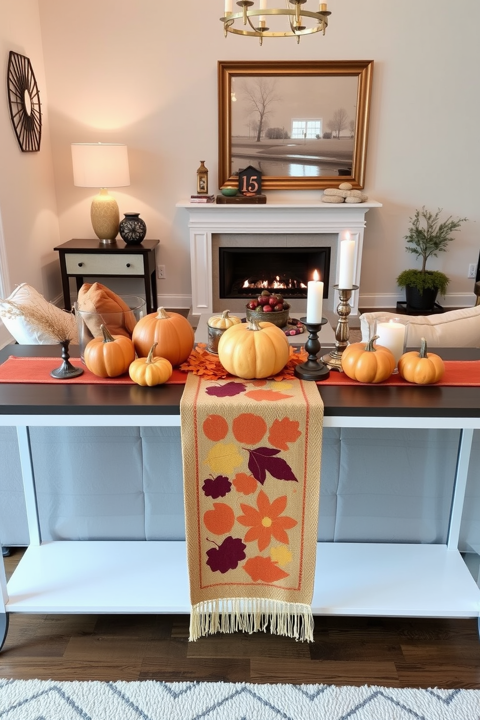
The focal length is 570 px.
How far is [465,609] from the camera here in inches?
65.3

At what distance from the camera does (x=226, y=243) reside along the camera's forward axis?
4930 mm

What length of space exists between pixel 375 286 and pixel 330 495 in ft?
12.3

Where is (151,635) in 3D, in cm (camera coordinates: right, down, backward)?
(-27, 84, -176)

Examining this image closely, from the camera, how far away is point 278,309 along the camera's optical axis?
10.5 ft

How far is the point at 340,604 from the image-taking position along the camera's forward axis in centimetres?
167

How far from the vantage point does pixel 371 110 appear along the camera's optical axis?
4.76 metres

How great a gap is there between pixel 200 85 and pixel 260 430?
4117 millimetres

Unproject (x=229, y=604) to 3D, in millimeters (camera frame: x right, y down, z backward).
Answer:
(-30, 698, -1635)

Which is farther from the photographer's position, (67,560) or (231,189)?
(231,189)

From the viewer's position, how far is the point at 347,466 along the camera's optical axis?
1.77 meters

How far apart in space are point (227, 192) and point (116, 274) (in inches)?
45.1

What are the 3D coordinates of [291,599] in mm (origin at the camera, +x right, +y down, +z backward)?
(145, 674, -1614)

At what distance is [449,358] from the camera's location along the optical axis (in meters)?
1.82

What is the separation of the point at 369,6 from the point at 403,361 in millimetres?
4103

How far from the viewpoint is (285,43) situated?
462cm

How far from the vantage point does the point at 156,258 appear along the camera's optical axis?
5.18 meters

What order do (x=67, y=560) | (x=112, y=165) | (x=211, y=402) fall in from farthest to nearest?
(x=112, y=165) > (x=67, y=560) > (x=211, y=402)

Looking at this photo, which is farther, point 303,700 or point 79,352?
point 79,352

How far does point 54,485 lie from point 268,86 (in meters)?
4.03

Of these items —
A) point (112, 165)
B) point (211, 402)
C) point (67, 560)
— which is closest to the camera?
point (211, 402)

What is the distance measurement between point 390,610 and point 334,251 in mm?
3765

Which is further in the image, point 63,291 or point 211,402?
point 63,291
